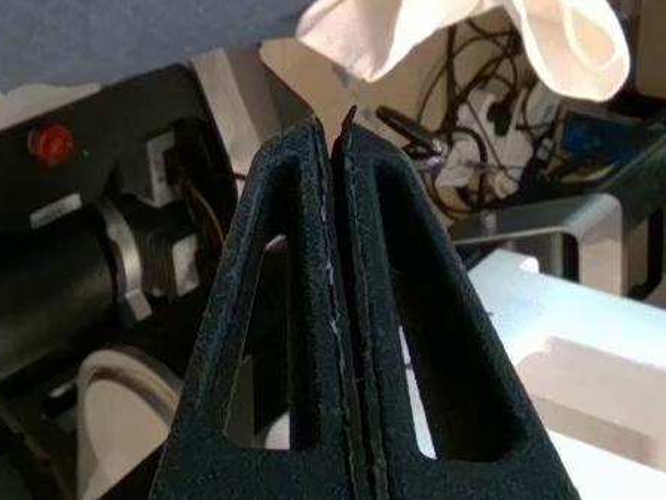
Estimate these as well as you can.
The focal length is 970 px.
Which has the lower depth value, point [210, 93] or point [501, 299]?
Answer: point [501, 299]
point [379, 444] further from lens than point [274, 12]
Reply YES or NO.
Answer: NO
If I'm looking through this camera, how far away is point [20, 408]? [meters]
Answer: 0.684 meters
Compute the norm of the vector from point [354, 365] to point [210, 93]. [meters]
Answer: 0.642 meters
Point [379, 444] to point [501, 299], how far? [meters]
Answer: 0.409 meters
